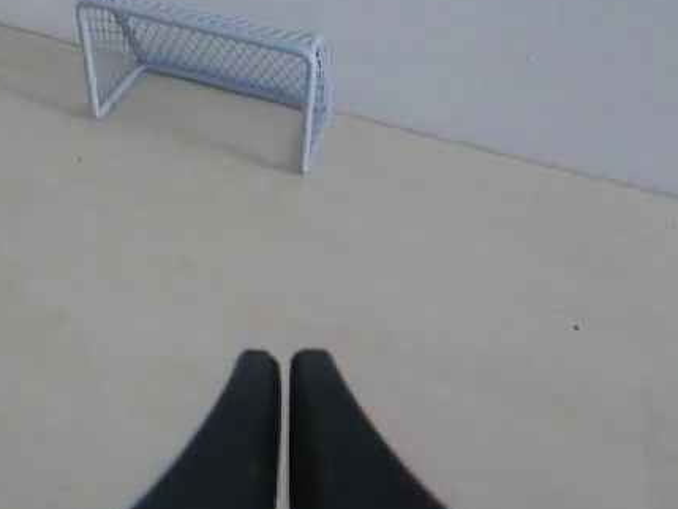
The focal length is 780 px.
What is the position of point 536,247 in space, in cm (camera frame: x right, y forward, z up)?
(15.6, 63.1, 0.6)

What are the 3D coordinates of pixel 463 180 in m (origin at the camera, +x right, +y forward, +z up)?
(0.107, 0.674, 0.063)

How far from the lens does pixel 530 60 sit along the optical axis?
0.621m

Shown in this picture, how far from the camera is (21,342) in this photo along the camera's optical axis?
1.726 feet

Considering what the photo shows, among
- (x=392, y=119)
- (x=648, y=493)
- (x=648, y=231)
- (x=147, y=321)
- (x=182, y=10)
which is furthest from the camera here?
(x=392, y=119)

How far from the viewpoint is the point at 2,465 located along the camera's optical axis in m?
0.471

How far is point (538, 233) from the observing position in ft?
2.105

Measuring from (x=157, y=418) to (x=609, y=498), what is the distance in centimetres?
28.3

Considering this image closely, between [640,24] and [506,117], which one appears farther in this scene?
[506,117]

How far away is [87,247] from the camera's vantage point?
58.5 centimetres

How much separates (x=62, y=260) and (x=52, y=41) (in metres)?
0.288

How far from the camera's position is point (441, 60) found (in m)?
0.645

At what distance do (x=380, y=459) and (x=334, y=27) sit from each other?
0.603 m

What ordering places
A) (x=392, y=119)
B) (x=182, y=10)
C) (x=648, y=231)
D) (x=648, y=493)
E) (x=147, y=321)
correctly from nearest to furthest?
(x=648, y=493) < (x=147, y=321) < (x=182, y=10) < (x=648, y=231) < (x=392, y=119)

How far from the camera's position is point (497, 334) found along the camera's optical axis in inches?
22.52

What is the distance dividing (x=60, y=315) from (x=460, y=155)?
0.363 meters

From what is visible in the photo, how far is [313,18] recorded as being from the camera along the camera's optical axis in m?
0.649

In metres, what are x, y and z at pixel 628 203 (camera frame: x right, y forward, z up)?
(0.244, 0.676, 0.044)

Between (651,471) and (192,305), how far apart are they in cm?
31.9

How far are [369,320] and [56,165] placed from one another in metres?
0.294

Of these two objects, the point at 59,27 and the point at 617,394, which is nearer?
the point at 617,394

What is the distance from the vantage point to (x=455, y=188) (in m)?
0.667

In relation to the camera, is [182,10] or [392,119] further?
[392,119]
